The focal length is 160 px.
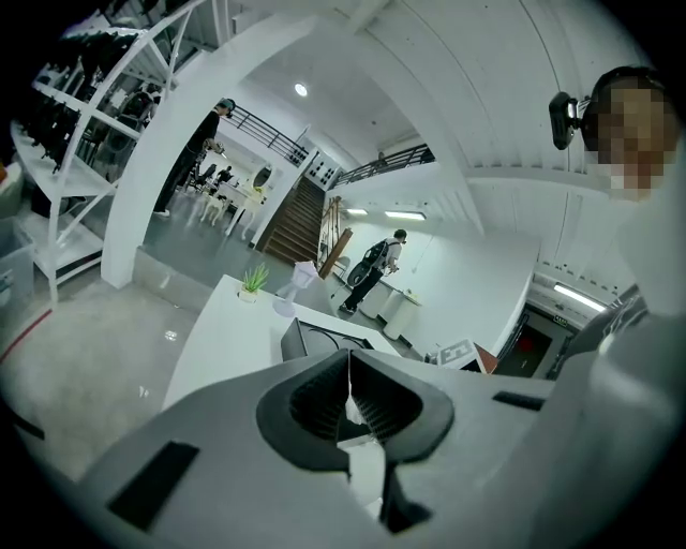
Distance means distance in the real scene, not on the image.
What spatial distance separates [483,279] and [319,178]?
6.16 m

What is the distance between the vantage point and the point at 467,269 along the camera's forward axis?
227.7 cm

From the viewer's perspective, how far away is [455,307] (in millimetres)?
2226

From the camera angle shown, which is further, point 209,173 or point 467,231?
point 209,173

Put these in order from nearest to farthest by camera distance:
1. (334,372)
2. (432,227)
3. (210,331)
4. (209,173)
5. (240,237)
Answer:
(334,372) → (210,331) → (240,237) → (432,227) → (209,173)

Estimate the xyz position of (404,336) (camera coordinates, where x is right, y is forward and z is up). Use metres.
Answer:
(1.075, 2.678, -1.145)

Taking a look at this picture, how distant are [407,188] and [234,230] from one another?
132.60 inches

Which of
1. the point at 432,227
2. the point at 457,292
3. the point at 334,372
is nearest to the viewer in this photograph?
the point at 334,372

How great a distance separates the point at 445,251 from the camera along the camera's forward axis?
8.884 feet

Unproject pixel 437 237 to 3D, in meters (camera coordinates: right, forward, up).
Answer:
(1.863, 2.929, 0.692)

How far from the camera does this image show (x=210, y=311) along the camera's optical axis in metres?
0.30

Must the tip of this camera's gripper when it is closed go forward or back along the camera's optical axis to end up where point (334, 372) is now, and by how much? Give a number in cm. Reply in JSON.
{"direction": "back", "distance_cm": 2.5}

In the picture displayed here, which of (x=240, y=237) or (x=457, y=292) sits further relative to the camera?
(x=240, y=237)

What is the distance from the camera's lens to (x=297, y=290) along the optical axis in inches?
19.61

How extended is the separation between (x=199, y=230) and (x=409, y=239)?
12.871 feet

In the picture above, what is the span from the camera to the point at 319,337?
360mm

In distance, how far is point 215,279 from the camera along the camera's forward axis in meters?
1.27

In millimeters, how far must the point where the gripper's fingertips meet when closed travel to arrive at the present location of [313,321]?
483

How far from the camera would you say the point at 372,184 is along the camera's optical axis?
3319mm

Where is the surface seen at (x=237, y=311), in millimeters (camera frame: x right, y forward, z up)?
(-272, 362, -100)

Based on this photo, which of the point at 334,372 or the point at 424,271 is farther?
the point at 424,271

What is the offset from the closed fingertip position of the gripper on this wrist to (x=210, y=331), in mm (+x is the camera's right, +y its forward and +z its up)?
(-272, 145, -65)

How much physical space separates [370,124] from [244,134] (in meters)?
3.89

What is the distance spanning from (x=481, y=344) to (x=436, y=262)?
159.5cm

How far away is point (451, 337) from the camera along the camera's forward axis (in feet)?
6.84

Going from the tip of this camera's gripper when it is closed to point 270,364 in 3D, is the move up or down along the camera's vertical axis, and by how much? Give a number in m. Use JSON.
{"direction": "down", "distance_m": 0.133}
